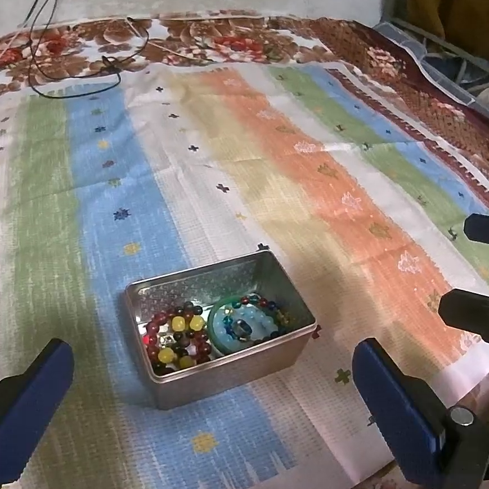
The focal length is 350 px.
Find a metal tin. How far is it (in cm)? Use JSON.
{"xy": [258, 273], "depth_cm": 33.5}
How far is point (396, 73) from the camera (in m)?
0.96
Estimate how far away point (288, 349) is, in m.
0.28
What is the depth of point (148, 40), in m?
0.82
